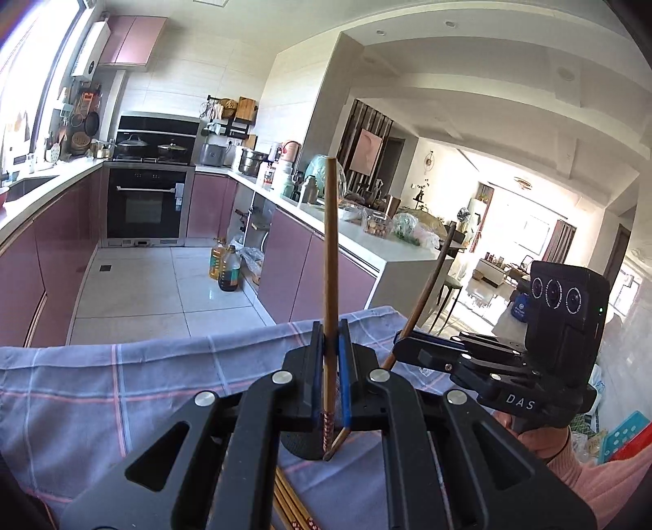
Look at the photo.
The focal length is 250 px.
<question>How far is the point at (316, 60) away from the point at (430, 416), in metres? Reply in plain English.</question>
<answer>I'd say 2.34m.</answer>
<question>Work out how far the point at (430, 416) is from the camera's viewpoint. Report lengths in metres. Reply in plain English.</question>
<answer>That's 0.07m.</answer>
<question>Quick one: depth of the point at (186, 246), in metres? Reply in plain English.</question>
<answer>Close to 2.21m.</answer>
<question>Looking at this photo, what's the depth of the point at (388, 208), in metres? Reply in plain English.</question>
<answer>About 1.35m.</answer>
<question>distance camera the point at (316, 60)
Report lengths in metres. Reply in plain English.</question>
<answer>Its depth is about 1.60m.</answer>
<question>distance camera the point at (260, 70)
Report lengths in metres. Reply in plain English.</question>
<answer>Approximately 2.19m.</answer>
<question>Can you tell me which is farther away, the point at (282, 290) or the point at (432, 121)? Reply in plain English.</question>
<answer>The point at (432, 121) is deeper.</answer>
